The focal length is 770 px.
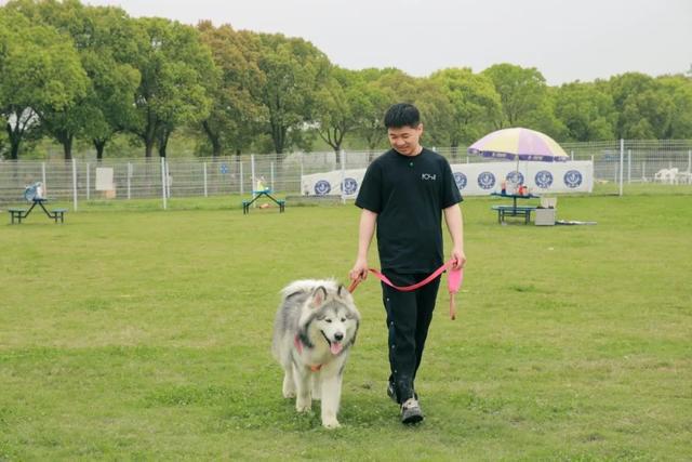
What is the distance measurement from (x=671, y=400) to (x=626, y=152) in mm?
29121

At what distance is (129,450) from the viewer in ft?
14.8

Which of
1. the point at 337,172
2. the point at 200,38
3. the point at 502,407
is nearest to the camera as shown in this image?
the point at 502,407

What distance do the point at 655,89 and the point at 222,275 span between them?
67230 millimetres

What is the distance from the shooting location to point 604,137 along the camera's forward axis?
6719 cm

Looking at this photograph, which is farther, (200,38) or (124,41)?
(200,38)

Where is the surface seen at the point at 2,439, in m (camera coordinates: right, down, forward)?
(-2.07, 1.26, 4.66)

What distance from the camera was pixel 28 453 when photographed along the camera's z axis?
4.45m

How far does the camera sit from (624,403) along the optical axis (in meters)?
5.35

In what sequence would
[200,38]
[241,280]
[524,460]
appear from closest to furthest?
1. [524,460]
2. [241,280]
3. [200,38]

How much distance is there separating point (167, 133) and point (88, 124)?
8.70 m

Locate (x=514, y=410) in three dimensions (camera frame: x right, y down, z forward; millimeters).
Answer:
(1140, 1217, 5246)

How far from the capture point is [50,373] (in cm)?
624

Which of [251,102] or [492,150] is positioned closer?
[492,150]

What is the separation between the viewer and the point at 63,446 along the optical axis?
461 centimetres

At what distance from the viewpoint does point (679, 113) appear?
6888 cm

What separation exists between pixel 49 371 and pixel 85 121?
35145 millimetres

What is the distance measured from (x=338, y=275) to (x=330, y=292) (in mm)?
6568

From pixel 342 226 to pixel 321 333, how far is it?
15.3m

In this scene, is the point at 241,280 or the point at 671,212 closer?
the point at 241,280

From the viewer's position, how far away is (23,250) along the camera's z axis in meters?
15.4

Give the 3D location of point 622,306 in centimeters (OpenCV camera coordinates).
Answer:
(318, 87, 890)

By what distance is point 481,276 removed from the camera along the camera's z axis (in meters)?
11.3
